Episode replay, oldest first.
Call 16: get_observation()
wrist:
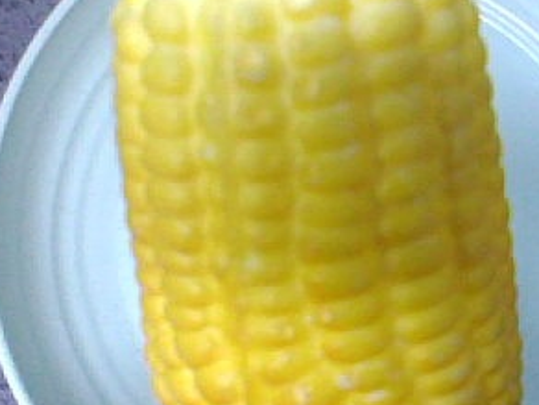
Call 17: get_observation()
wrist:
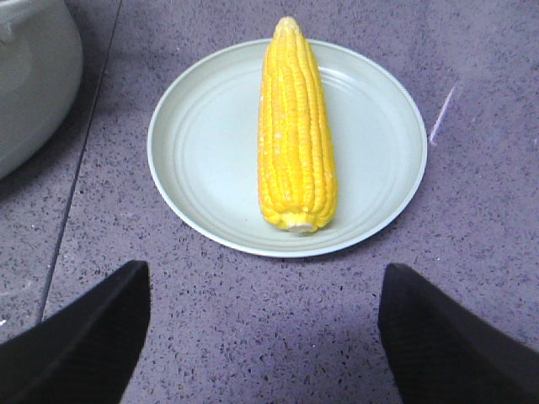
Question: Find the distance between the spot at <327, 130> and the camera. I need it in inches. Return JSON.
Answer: {"estimate_in": 10.9}

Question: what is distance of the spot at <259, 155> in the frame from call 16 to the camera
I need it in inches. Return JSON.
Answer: {"estimate_in": 3.5}

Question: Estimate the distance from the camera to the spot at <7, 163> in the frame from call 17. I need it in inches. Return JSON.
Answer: {"estimate_in": 11.1}

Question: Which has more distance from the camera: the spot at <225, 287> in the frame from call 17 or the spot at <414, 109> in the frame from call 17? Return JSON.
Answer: {"estimate": "spot at <414, 109> in the frame from call 17"}

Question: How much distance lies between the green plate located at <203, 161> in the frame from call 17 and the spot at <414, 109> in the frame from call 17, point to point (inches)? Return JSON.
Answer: {"estimate_in": 6.2}

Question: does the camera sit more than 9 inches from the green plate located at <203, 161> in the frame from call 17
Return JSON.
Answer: {"estimate": true}

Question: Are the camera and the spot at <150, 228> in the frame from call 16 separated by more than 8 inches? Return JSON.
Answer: {"estimate": false}

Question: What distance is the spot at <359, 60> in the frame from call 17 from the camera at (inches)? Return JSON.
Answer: {"estimate_in": 13.2}

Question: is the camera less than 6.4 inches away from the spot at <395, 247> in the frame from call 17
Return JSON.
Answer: {"estimate": false}

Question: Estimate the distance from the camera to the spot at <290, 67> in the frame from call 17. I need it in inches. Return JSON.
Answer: {"estimate_in": 11.6}

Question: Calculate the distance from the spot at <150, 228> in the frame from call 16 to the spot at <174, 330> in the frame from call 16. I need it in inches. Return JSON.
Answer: {"estimate_in": 0.4}

